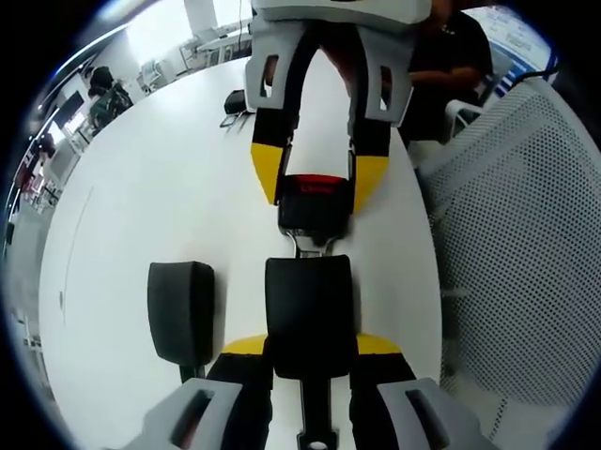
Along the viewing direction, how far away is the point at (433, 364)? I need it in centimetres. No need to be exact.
About 11 cm
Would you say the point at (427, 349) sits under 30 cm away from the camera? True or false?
True
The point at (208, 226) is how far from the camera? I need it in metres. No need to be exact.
About 0.16 m
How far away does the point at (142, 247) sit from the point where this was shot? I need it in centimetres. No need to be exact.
About 16 cm
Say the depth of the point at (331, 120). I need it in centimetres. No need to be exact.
About 20 cm
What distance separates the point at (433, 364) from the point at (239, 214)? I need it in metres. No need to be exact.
About 0.20 m
